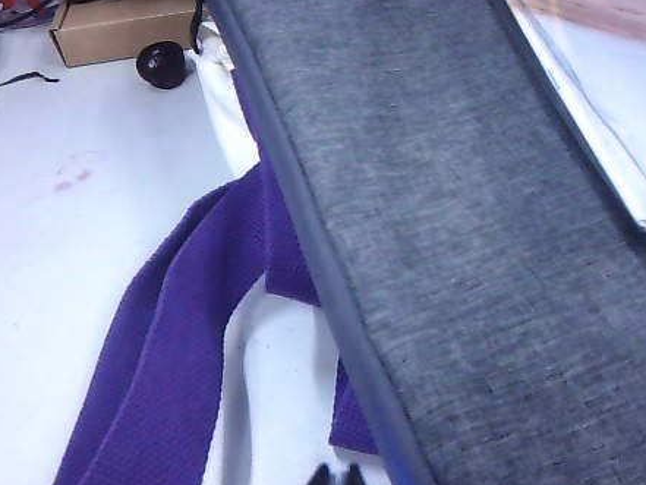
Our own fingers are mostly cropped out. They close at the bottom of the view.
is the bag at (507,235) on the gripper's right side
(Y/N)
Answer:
Y.
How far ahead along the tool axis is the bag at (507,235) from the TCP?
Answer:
The bag at (507,235): 9.2 centimetres.
